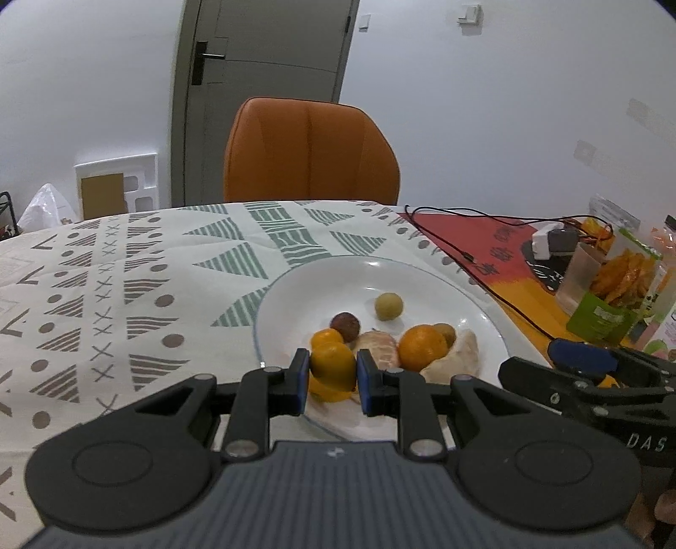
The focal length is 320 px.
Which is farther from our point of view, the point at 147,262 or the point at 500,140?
the point at 500,140

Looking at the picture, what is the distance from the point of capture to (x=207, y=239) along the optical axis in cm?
35.2

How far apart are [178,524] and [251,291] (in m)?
0.259

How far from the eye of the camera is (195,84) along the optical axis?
3.873 ft

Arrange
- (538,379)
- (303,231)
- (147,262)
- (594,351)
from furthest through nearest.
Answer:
(303,231) → (147,262) → (594,351) → (538,379)

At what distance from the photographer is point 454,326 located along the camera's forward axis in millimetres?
279

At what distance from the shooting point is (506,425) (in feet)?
0.201

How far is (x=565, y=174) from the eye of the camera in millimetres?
627

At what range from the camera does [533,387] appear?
0.410 ft

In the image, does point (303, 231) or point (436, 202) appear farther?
point (436, 202)

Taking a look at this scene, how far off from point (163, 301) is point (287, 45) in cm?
157.0

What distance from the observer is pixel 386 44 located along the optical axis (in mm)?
1118

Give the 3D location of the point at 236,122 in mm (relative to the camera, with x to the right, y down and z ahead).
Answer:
(-211, -342, 587)

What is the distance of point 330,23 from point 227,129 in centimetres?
80.7

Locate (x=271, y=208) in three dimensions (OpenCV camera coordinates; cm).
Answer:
(-9.6, -11.1, 46.1)

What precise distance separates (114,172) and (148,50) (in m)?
0.628

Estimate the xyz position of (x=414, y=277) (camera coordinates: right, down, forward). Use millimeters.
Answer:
(79, -4, 308)

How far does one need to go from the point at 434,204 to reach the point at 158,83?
1368 millimetres

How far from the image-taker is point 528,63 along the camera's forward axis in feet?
1.997

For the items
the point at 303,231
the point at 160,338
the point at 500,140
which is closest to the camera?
the point at 160,338

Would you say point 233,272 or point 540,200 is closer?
point 233,272

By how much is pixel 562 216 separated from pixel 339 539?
895mm

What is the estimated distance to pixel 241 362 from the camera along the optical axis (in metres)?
0.223
